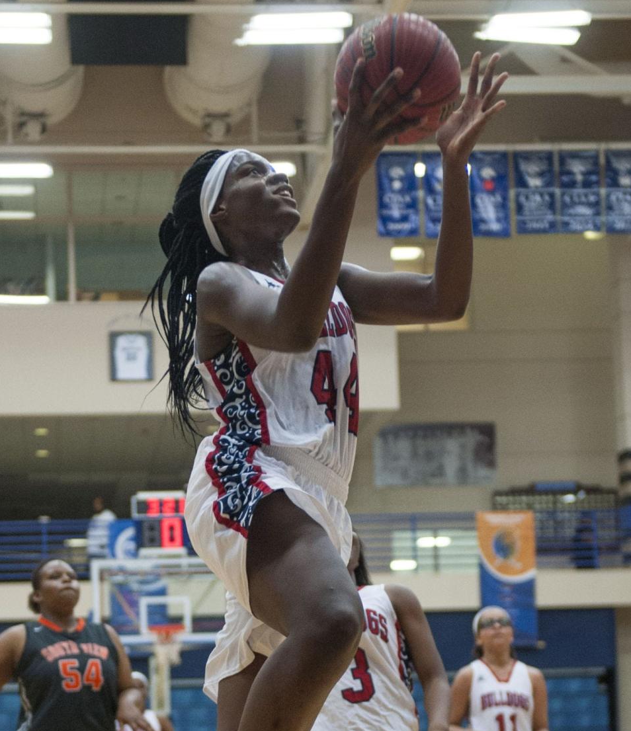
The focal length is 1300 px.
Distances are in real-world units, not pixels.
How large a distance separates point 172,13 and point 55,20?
1.44 meters

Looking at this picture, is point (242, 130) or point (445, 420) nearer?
point (242, 130)

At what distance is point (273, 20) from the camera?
522 inches

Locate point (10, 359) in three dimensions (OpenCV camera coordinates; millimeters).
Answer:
(-4137, -76, 17658)

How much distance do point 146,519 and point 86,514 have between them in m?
13.5

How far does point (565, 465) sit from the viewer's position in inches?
872

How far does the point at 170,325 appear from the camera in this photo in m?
3.72

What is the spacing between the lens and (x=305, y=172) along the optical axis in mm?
17579

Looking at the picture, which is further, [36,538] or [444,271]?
[36,538]

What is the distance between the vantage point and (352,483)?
22202 millimetres

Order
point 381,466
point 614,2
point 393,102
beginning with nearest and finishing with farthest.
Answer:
1. point 393,102
2. point 614,2
3. point 381,466

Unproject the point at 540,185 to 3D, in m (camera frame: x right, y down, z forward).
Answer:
(2.87, -2.30, 16.56)

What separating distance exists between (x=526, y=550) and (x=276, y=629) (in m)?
13.9

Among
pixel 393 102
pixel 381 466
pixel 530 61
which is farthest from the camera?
pixel 381 466

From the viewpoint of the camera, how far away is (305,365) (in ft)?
10.9

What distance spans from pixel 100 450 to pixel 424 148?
8480 millimetres

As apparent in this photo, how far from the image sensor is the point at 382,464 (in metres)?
22.0

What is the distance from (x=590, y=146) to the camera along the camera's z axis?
55.1 ft

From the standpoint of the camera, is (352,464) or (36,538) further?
(36,538)

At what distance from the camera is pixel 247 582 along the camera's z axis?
3109mm

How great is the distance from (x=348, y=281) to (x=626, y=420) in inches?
653

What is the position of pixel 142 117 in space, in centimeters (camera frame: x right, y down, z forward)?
(-239, -343, 1797)

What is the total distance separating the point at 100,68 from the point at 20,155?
1.77m
